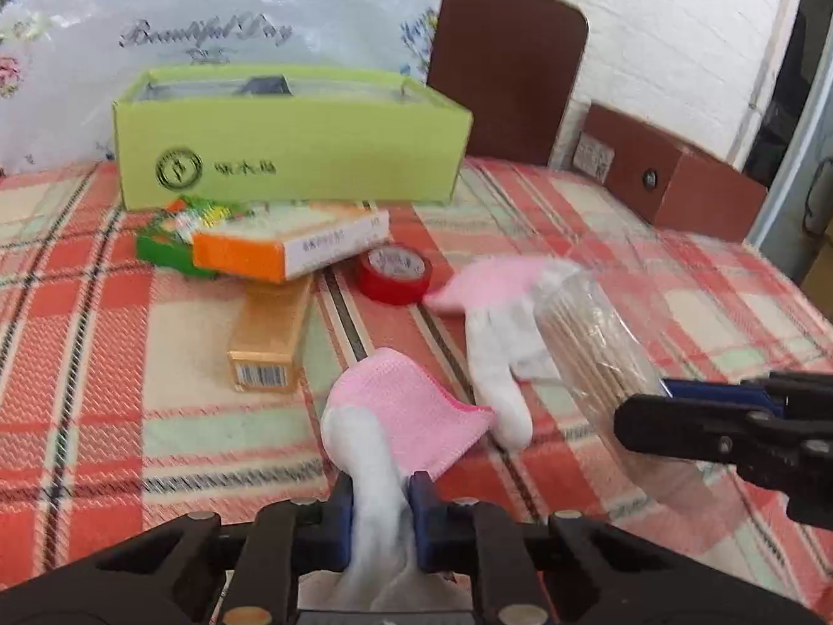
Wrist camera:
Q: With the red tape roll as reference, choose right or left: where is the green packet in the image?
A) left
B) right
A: A
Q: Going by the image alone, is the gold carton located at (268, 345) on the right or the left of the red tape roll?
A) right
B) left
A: B
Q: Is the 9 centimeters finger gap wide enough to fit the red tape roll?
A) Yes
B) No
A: A
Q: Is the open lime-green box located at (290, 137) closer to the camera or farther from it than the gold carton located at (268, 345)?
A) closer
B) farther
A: B
